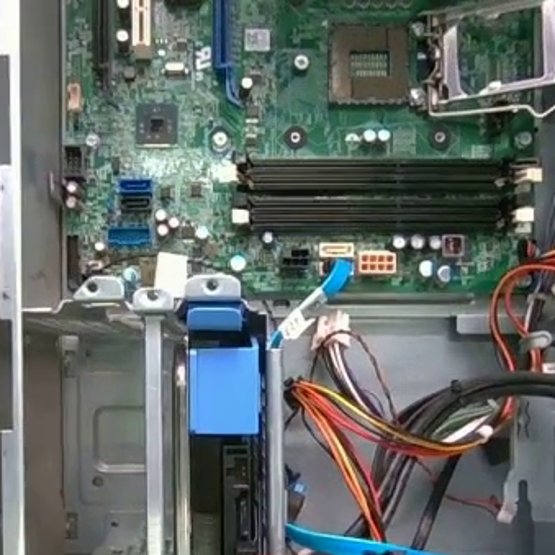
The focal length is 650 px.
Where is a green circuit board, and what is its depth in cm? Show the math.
Position in the image: (164, 120)
Edge pixels: (66, 135), (534, 135)
Apparent span = 534 - 66 = 468 px
Physical span ~ 24.4 cm
Distance = focal length * physical span / apparent span = 650 * 24.4 / 468 = 33.9 cm
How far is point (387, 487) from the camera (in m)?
0.291
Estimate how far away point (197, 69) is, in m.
0.336
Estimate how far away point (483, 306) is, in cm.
34.6
